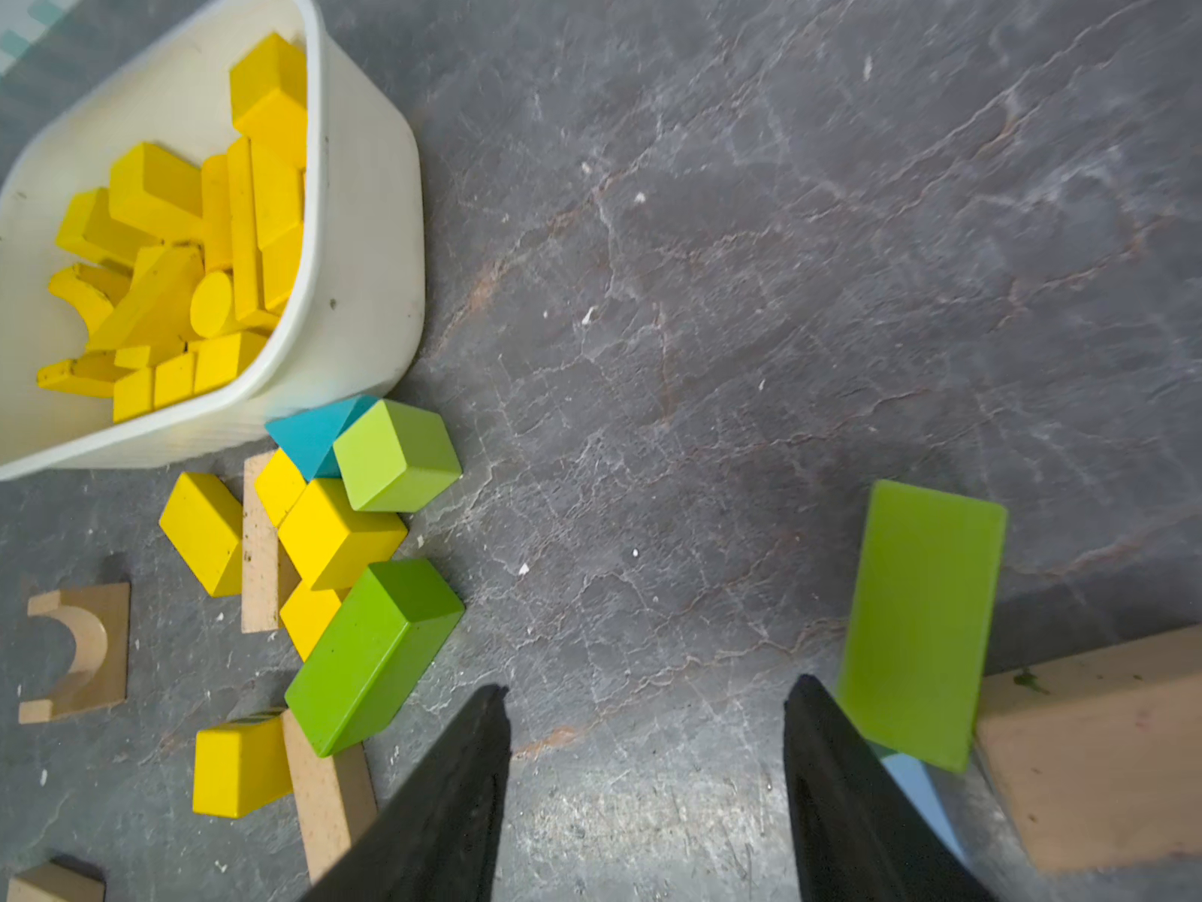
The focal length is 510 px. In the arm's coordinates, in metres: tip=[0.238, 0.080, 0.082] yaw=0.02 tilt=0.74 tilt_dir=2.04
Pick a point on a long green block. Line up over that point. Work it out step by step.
Long green block: at (371, 652)
Going straight down, the gripper lands at: (728, 648)
Gap right in the picture ~ -0.122 m
Gap up in the picture ~ -0.005 m
Picture right, in the arm's axes = (cos(yaw), sin(yaw)) = (cos(0.02), sin(0.02)) = (1.000, 0.020)
Picture up, in the arm's axes = (-sin(yaw), cos(yaw)) = (-0.020, 1.000)
Move = gap right * picture right + gap up * picture up = -0.122 * (1.000, 0.020) + (-0.005) * (-0.020, 1.000) = (-0.122, -0.007) m
New position = tip + move = (0.238, 0.080) + (-0.122, -0.007) = (0.116, 0.073) m
Distance to move = sqrt((-0.122)**2 + (-0.007)**2) = 0.122 m
Lined up already (within 0.02 m)? 0.122 >= 0.02, so no
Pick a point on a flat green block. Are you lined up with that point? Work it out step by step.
Flat green block: at (923, 617)
Going straight down, the gripper lands at: (728, 648)
Gap right in the picture ~ 0.053 m
Gap up in the picture ~ 0.015 m
Picture right, in the arm's axes = (cos(yaw), sin(yaw)) = (cos(0.02), sin(0.02)) = (1.000, 0.020)
Picture up, in the arm's axes = (-sin(yaw), cos(yaw)) = (-0.020, 1.000)
Move = gap right * picture right + gap up * picture up = 0.053 * (1.000, 0.020) + 0.015 * (-0.020, 1.000) = (0.053, 0.016) m
New position = tip + move = (0.238, 0.080) + (0.053, 0.016) = (0.291, 0.096) m
Distance to move = sqrt(0.053**2 + 0.016**2) = 0.055 m
Lined up (within 0.02 m)? 0.055 >= 0.02, so no
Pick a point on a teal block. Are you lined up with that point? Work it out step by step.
Teal block: at (313, 438)
Going straight down, the gripper lands at: (728, 648)
Gap right in the picture ~ -0.161 m
Gap up in the picture ~ 0.069 m
Picture right, in the arm's axes = (cos(yaw), sin(yaw)) = (cos(0.02), sin(0.02)) = (1.000, 0.020)
Picture up, in the arm's axes = (-sin(yaw), cos(yaw)) = (-0.020, 1.000)
Move = gap right * picture right + gap up * picture up = -0.161 * (1.000, 0.020) + 0.069 * (-0.020, 1.000) = (-0.162, 0.066) m
New position = tip + move = (0.238, 0.080) + (-0.162, 0.066) = (0.076, 0.146) m
Distance to move = sqrt((-0.162)**2 + 0.066**2) = 0.175 m
Lined up (within 0.02 m)? 0.175 >= 0.02, so no
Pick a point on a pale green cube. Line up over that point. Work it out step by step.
Pale green cube: at (397, 456)
Going straight down, the gripper lands at: (728, 648)
Gap right in the picture ~ -0.114 m
Gap up in the picture ~ 0.059 m
Picture right, in the arm's axes = (cos(yaw), sin(yaw)) = (cos(0.02), sin(0.02)) = (1.000, 0.020)
Picture up, in the arm's axes = (-sin(yaw), cos(yaw)) = (-0.020, 1.000)
Move = gap right * picture right + gap up * picture up = -0.114 * (1.000, 0.020) + 0.059 * (-0.020, 1.000) = (-0.115, 0.057) m
New position = tip + move = (0.238, 0.080) + (-0.115, 0.057) = (0.123, 0.137) m
Distance to move = sqrt((-0.115)**2 + 0.057**2) = 0.128 m
Lined up already (within 0.02 m)? 0.128 >= 0.02, so no
